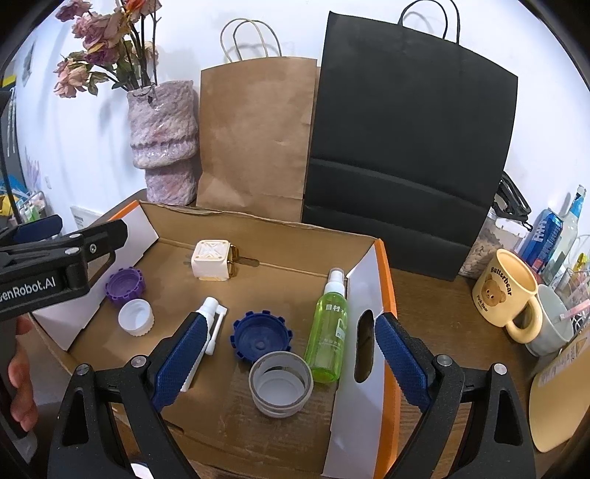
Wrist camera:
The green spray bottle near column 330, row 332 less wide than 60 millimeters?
yes

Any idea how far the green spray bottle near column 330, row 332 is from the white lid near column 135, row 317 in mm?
192

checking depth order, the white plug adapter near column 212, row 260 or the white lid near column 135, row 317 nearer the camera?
white lid

